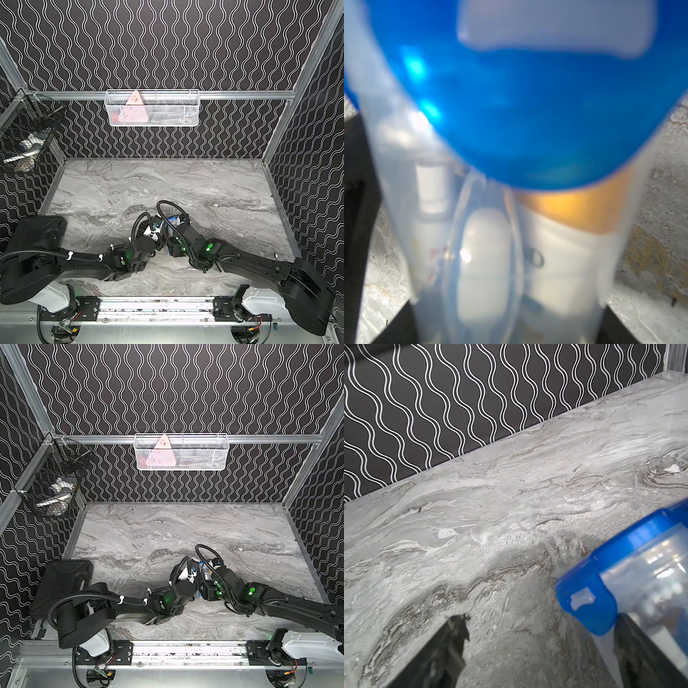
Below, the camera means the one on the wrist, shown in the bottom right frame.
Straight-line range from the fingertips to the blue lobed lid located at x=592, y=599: 2.5 cm.
